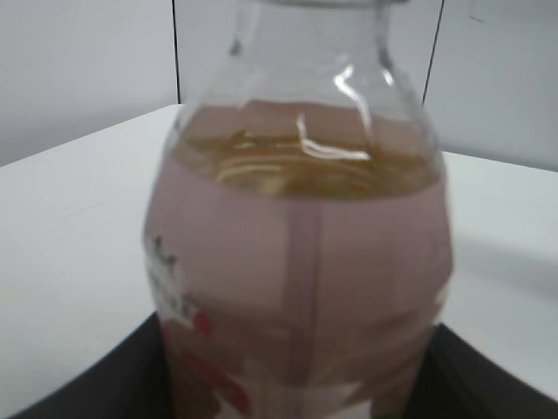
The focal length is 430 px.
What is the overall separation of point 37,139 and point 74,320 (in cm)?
34.1

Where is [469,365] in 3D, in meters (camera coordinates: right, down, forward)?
(0.035, 0.032, 0.081)

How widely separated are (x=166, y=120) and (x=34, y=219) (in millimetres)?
260

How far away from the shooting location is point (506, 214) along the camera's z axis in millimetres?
387

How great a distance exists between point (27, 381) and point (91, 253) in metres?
0.109

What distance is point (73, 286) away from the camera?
0.277 meters

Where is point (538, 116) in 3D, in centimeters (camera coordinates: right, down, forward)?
(27.8, -8.4, 46.4)

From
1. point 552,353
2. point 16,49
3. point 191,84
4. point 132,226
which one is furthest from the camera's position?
point 191,84

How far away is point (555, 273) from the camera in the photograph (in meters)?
0.313

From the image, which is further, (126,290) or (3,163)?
(3,163)

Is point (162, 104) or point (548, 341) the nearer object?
point (548, 341)

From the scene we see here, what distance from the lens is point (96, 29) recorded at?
0.537 metres

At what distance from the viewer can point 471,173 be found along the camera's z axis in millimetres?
464

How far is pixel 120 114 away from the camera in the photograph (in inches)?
23.96

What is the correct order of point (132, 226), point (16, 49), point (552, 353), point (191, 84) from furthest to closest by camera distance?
point (191, 84), point (16, 49), point (132, 226), point (552, 353)

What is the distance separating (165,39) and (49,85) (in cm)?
19.1

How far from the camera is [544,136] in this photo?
1.542ft

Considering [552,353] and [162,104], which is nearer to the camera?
[552,353]

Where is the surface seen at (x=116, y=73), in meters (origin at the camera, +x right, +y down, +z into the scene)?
(-0.219, -0.163, 0.581)

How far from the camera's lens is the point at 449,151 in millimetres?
523

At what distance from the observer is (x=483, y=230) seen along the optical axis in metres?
0.361

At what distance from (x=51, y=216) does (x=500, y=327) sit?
335 millimetres
